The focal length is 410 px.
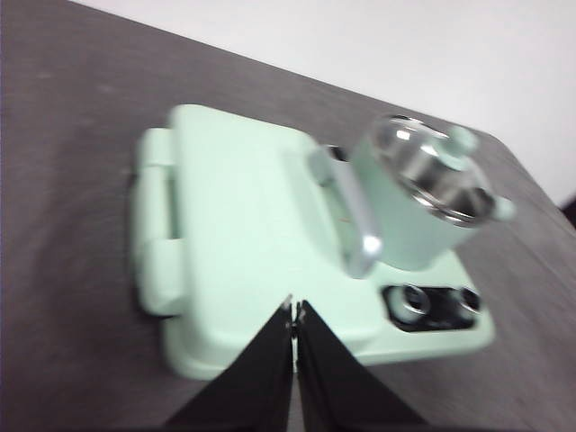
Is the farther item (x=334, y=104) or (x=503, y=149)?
(x=503, y=149)

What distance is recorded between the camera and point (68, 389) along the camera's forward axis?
0.915 ft

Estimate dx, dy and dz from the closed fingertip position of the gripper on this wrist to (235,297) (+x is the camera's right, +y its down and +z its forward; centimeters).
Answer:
(-4.2, 2.6, 15.9)

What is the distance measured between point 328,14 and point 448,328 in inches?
21.89

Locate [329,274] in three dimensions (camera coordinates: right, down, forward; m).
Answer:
(0.029, 0.047, 0.334)

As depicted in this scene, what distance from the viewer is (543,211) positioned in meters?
0.889

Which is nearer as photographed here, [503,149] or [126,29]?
[126,29]

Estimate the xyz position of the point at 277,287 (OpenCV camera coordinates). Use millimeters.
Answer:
(-13, 53, 303)

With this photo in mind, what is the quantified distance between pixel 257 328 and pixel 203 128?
20.4cm

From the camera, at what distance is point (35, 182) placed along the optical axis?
36.8 cm

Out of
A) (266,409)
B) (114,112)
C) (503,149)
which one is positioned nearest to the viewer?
(266,409)

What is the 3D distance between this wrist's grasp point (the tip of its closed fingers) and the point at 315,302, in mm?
190

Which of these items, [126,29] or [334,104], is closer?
[126,29]

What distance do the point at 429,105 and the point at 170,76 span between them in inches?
24.30

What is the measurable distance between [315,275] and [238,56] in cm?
51.8

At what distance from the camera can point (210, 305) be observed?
27.0 centimetres

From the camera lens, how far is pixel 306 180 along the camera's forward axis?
0.404 m

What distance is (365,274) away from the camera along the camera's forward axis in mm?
341

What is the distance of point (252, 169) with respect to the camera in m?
0.378

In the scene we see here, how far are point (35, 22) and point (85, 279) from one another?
38.5cm

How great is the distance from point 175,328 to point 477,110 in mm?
954

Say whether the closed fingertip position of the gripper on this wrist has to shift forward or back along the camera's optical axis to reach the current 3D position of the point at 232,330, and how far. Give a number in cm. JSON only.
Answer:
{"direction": "forward", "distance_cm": 14.3}

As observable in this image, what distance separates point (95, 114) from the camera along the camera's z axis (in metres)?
0.459

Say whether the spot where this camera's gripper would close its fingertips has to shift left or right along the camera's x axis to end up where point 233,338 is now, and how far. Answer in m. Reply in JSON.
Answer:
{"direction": "left", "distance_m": 0.041}

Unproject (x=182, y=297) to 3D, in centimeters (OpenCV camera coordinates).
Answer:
(-7.5, 5.4, 27.5)

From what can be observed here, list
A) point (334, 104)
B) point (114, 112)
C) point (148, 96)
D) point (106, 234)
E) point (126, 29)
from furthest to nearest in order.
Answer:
point (334, 104)
point (126, 29)
point (148, 96)
point (114, 112)
point (106, 234)

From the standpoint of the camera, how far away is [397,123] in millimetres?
467
